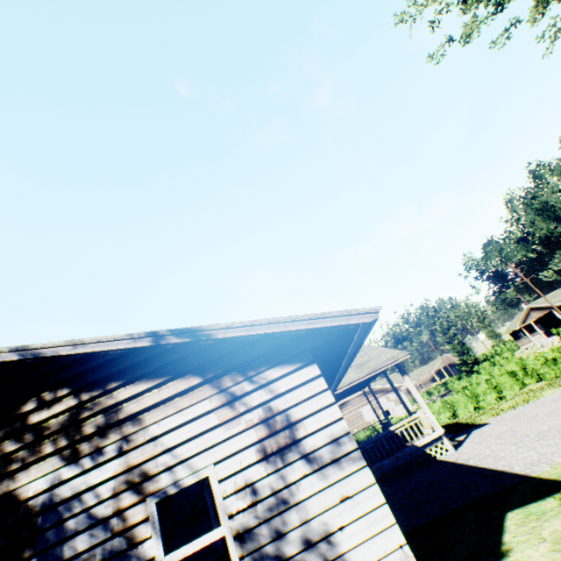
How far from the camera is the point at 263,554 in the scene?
12.2ft

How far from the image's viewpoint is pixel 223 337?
4660 millimetres

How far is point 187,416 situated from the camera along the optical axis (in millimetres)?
4602

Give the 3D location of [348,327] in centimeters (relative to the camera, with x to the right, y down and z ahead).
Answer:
(123, 85, 509)

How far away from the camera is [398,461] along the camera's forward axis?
1234 cm

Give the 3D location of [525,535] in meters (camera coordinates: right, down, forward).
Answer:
(4.38, 4.55, 5.01)

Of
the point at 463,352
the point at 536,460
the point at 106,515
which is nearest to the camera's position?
the point at 106,515

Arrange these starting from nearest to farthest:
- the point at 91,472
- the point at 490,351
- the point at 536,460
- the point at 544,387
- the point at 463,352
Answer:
the point at 91,472
the point at 536,460
the point at 544,387
the point at 463,352
the point at 490,351

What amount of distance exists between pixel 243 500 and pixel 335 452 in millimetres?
1476

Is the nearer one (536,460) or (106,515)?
(106,515)

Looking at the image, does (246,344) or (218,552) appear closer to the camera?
(246,344)

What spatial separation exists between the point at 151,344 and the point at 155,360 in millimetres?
548

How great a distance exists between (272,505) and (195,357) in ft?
8.30

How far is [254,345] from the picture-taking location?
16.6 ft

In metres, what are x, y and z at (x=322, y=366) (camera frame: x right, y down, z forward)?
(1.02, 2.11, 6.86)

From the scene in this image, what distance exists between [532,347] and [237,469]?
7181 cm

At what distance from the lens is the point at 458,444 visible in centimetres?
1330

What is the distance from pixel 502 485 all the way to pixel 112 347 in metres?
9.80

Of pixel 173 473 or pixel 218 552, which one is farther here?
pixel 218 552

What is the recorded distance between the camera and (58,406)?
4.86 metres

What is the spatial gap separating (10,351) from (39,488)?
7.36 feet

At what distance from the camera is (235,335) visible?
4656 mm

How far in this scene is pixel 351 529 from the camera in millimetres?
3746
